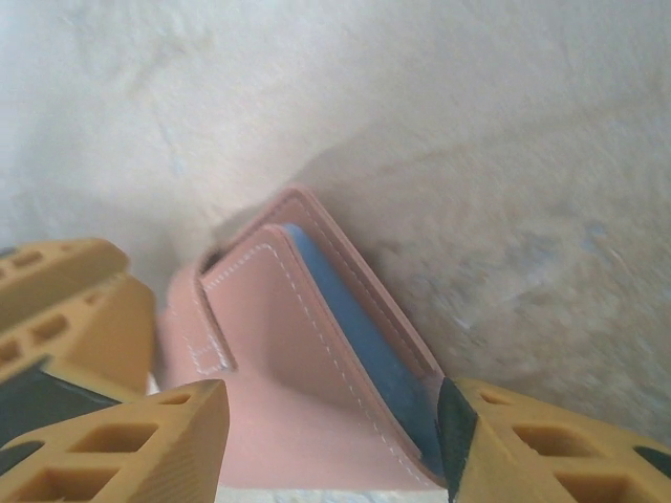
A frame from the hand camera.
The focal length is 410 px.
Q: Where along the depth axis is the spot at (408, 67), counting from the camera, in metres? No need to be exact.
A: 0.09 m
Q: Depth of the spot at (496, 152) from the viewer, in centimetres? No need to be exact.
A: 8 cm
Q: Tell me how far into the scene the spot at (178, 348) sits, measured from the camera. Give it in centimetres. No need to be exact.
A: 13 cm
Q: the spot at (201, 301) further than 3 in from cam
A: yes
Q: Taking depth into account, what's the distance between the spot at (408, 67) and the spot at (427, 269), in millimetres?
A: 45 mm
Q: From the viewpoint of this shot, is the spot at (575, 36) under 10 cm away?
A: yes
